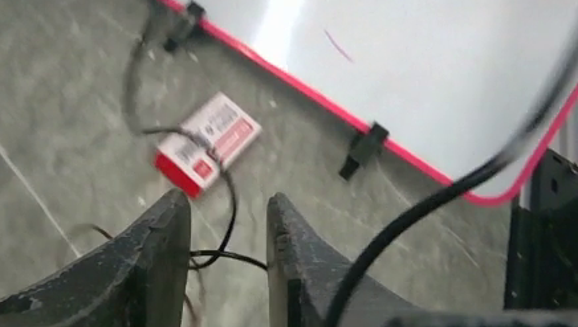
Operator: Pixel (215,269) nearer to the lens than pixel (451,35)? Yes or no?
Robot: yes
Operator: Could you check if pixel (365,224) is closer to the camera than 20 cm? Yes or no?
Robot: no
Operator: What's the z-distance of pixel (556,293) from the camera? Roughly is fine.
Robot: about 43 cm
